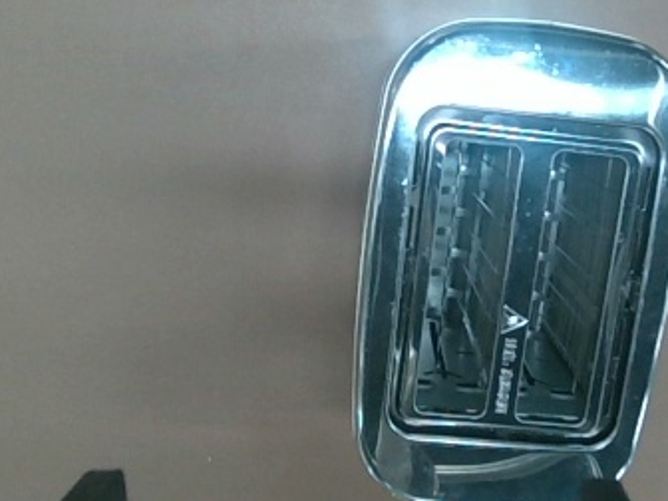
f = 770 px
The distance separating pixel (344,319) and the toaster @ (521,283) is roughly 217 millimeters.
In the depth comparison of pixel (317,368) and the toaster @ (521,283), the closer one is the toaster @ (521,283).
The straight-line distance between pixel (317,368) and pixel (539,442) is 222 millimeters.
Between pixel (416,325) and pixel (86,340), the distance is 303 millimeters.
Measured from the camera, pixel (86,340) is 588 millimeters away.
Of pixel (416,325) and pixel (289,342), the one in front from the camera's view is pixel (416,325).
Pixel (344,319) is more remote from the camera than pixel (635,187) by 210 millimeters.
The camera is separated from pixel (539,442) by 398 millimeters.
